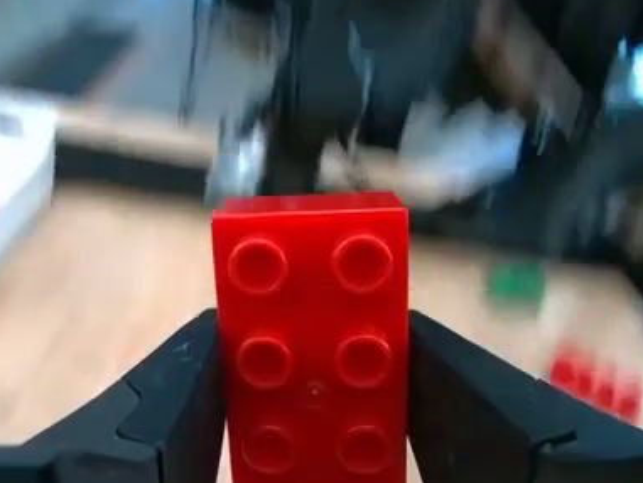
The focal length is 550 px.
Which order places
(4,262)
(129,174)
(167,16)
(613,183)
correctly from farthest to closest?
(167,16) > (129,174) > (4,262) > (613,183)

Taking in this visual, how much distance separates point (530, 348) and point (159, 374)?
454 millimetres

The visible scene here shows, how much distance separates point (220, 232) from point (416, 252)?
48.8cm

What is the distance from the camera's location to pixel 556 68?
7.50 inches

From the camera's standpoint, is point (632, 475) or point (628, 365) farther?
point (628, 365)

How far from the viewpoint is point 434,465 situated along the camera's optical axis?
0.285 ft

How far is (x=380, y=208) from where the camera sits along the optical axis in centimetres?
8.8

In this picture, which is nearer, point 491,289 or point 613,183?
point 613,183

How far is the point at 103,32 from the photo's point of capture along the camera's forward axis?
3.155m

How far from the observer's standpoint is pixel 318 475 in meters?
0.095

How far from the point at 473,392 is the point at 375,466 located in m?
0.029

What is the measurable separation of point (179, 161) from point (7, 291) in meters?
0.243

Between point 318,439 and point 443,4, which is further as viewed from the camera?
point 443,4

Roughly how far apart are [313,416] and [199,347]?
23mm

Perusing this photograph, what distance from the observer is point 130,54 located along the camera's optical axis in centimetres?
292.7

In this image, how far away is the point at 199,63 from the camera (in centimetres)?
289.3

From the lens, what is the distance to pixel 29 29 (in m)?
3.003

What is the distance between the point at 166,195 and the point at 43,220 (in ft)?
0.394

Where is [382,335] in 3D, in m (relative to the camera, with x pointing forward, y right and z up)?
(0.090, 0.010, -0.015)

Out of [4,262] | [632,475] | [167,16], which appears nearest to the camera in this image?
[632,475]

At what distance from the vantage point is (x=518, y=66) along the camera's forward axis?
0.619 ft

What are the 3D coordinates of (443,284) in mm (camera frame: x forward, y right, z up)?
(526, 111, -40)

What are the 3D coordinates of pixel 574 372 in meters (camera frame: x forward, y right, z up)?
(0.439, 0.191, -0.100)
